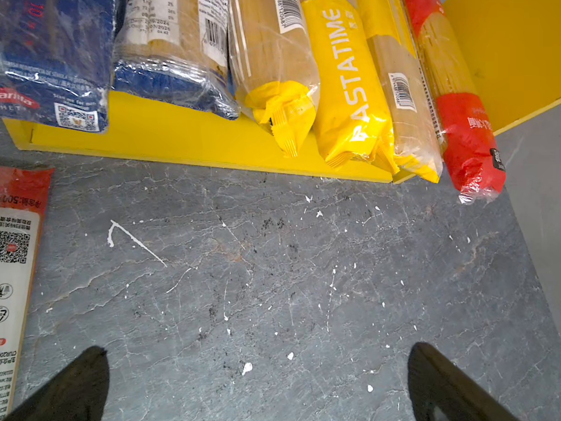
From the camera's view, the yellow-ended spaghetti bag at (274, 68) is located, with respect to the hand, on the right.
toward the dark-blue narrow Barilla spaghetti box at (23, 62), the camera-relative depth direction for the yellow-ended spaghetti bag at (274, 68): closer
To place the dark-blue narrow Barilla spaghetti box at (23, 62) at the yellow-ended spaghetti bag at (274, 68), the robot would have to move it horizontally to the right in the image.
